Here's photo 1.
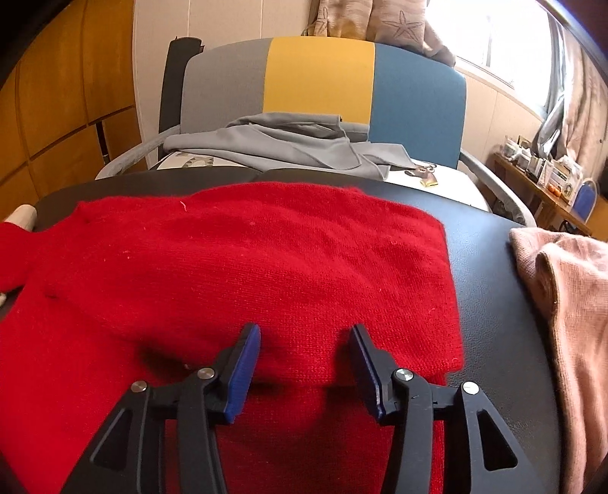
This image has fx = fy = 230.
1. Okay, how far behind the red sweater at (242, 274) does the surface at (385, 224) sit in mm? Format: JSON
{"value_mm": 56}
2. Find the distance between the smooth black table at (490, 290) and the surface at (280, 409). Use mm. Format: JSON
{"value_mm": 223}
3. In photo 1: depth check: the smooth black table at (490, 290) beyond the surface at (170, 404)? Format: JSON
{"value": true}
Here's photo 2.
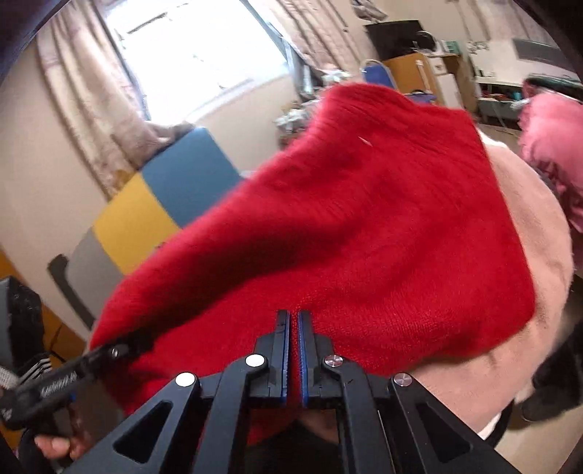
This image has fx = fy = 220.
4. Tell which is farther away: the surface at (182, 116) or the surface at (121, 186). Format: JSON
{"value": "surface at (182, 116)"}
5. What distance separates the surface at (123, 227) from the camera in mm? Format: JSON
{"value_mm": 843}
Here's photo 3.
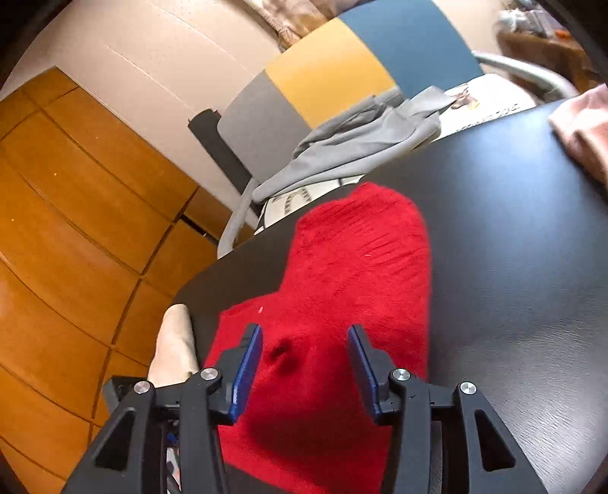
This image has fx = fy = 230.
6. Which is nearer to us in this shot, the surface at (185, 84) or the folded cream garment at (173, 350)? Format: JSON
{"value": "folded cream garment at (173, 350)"}
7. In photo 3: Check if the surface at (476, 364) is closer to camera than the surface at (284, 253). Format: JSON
{"value": true}
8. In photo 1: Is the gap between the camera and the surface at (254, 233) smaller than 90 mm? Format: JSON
{"value": false}
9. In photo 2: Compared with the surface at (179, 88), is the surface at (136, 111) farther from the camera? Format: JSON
{"value": false}
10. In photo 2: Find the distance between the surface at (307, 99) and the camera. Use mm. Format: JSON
{"value_mm": 1184}
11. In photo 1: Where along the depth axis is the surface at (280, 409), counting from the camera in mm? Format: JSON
{"value_mm": 105}
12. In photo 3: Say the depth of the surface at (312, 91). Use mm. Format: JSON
{"value_mm": 689}
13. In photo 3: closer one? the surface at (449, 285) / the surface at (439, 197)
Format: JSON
{"value": "surface at (449, 285)"}
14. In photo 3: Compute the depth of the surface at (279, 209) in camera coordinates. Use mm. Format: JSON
{"value_mm": 780}
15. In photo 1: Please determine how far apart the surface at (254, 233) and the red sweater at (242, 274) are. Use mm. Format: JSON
{"value_mm": 39}
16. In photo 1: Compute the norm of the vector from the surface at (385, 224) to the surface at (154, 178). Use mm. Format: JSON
{"value_mm": 380}
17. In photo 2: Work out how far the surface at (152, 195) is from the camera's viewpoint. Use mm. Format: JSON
{"value_mm": 870}
